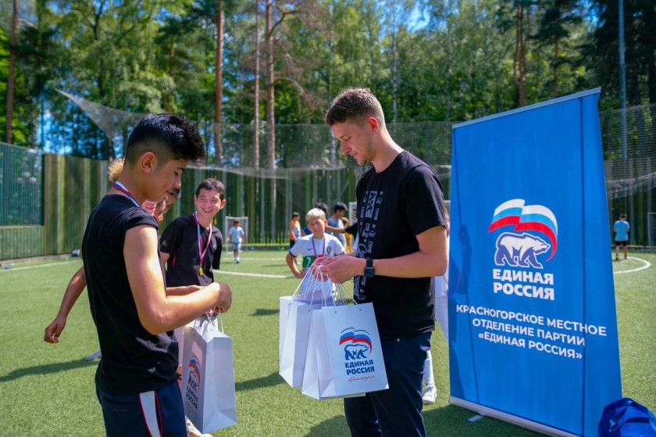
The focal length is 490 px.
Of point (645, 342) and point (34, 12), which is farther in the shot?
point (34, 12)

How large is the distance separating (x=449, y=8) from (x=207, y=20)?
1885cm

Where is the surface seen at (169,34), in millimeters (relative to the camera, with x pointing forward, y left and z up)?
(27453, 8856, 10227)

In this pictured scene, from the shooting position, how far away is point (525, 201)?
146 inches

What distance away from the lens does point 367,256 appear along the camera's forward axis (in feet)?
8.09

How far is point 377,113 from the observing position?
2.46 metres

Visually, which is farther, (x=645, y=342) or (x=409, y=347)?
(x=645, y=342)

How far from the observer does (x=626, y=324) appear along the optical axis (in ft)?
24.9

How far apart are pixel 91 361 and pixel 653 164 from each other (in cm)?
1794

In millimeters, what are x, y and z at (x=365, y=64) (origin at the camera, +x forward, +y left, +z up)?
(36000, -2768, 11242)

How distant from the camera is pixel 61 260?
1916cm

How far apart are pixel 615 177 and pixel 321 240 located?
52.9 ft

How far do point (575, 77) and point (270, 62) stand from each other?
19.9 m

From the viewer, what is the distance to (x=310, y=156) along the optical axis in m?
23.5

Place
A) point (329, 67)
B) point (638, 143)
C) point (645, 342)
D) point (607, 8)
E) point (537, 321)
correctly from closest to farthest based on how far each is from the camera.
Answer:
point (537, 321) < point (645, 342) < point (638, 143) < point (607, 8) < point (329, 67)

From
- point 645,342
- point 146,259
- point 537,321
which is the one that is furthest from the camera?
point 645,342

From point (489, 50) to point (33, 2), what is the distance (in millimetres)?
30622

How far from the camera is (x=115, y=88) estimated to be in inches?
1147

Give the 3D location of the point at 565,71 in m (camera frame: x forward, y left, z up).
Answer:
(33.84, -16.28, 10.09)

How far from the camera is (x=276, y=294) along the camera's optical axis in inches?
422

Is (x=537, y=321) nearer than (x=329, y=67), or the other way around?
(x=537, y=321)

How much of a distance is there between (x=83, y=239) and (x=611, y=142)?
18.5 meters

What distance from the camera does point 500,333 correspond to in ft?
12.9
